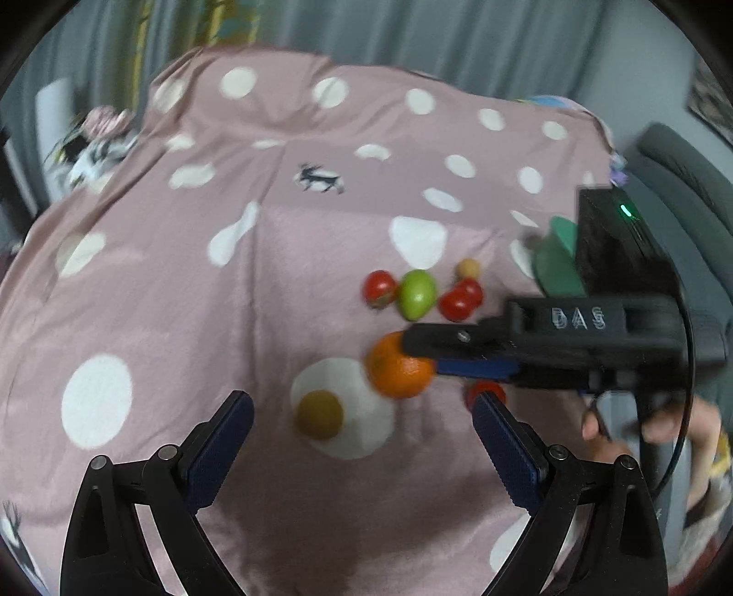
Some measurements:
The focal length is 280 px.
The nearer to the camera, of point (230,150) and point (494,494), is point (494,494).
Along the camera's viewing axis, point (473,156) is 54cm out.
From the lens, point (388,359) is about 16cm away.
